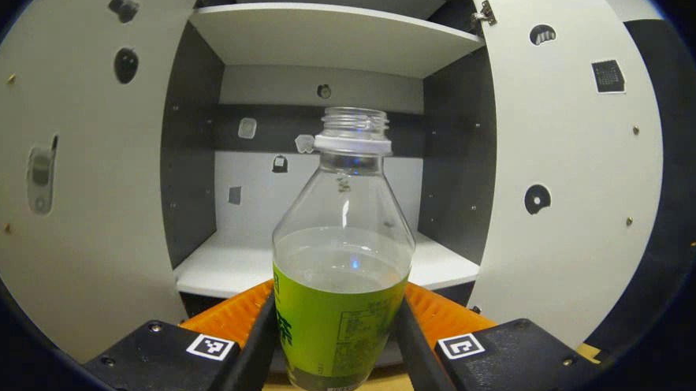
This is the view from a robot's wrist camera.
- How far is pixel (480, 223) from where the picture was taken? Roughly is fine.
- Seen from the camera, pixel (480, 223) lies at a depth of 377 millimeters.
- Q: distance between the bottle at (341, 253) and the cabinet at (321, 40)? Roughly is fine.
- The distance separating the bottle at (341, 253) and the cabinet at (321, 40) is roughly 433 millimeters.
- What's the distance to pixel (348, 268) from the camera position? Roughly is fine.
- Pixel (348, 268) appears at a camera distance of 88 millimeters.
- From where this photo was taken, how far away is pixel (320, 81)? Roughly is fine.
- The scene depth at pixel (320, 81) is 509 millimeters.
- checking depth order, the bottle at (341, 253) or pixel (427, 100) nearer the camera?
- Checking the bottle at (341, 253) against pixel (427, 100), the one with less depth is the bottle at (341, 253).
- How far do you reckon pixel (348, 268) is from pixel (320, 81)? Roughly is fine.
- Pixel (348, 268) and pixel (320, 81) sit about 532 millimeters from each other.
